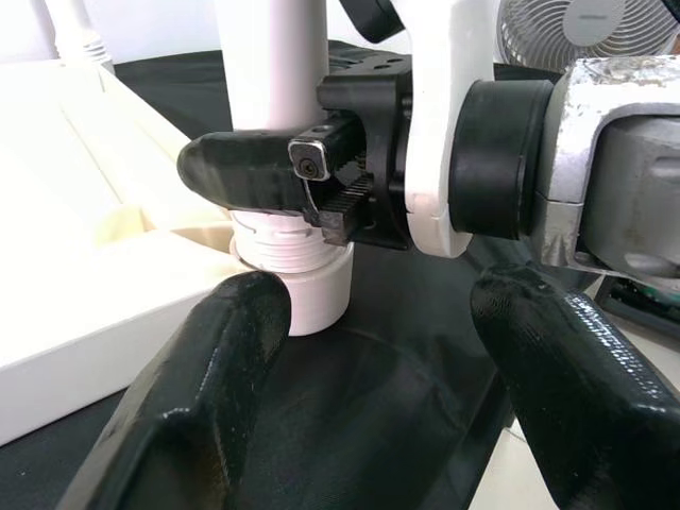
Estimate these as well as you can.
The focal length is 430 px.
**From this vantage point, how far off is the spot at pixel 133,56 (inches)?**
21.5 in.

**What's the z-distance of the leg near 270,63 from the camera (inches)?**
5.4 in.

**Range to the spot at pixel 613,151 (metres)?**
0.090 m.

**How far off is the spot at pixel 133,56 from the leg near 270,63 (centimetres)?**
51.6 cm.

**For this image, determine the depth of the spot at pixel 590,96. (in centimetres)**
8.9 cm.

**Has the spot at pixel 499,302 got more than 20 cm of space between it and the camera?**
No.

